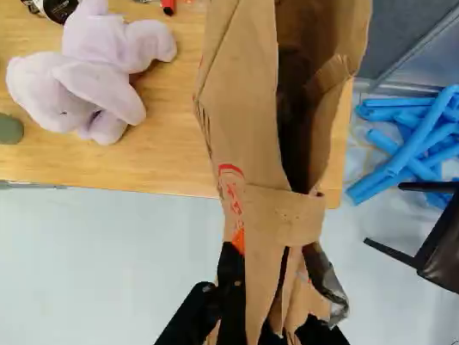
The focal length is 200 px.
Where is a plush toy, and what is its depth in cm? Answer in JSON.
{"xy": [78, 89], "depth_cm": 31.9}
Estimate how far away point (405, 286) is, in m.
1.244
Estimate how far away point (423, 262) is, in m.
0.807
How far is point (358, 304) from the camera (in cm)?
124.0
